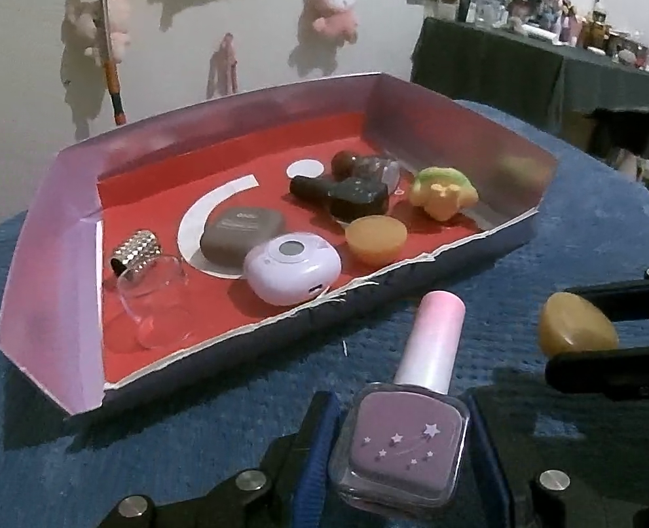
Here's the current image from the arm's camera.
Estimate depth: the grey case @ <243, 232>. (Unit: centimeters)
Approx. 24.9 cm.
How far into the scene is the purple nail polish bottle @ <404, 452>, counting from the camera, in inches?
Approx. 3.7 in.
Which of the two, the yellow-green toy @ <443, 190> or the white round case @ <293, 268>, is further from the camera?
The yellow-green toy.
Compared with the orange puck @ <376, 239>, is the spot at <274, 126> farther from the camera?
Yep.
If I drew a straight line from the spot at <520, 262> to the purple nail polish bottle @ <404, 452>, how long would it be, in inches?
Approx. 7.7 in.
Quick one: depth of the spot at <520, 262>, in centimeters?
Approx. 24.8 cm.
